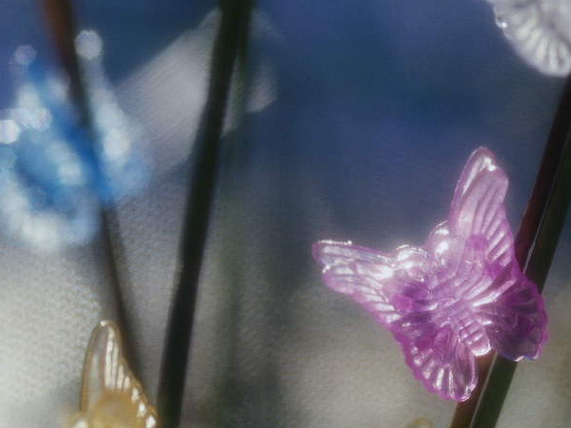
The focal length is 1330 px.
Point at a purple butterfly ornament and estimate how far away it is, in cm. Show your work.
Position in the image: (448, 286)
Opposite edges: (436, 394), (479, 147)
Size in the image = √((479 - 436)² + (394 - 147)²) = 251 px
Physical size ≈ 1.4 cm
Depth = focal length × physical size / size in the image = 1330 × 1.4 / 251 = 7.4 cm
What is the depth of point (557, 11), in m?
0.07
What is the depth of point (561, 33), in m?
0.07
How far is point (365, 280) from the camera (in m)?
0.08
